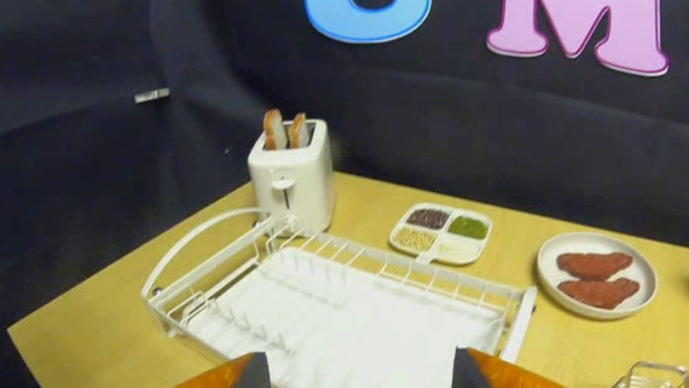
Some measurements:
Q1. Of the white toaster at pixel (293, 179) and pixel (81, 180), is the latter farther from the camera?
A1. yes

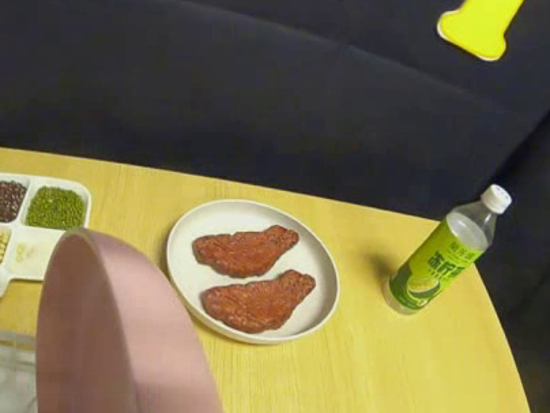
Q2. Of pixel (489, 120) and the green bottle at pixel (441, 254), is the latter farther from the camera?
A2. no

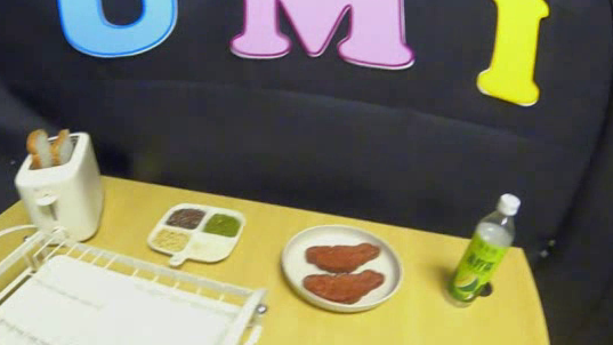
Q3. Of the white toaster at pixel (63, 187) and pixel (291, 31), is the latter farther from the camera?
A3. yes

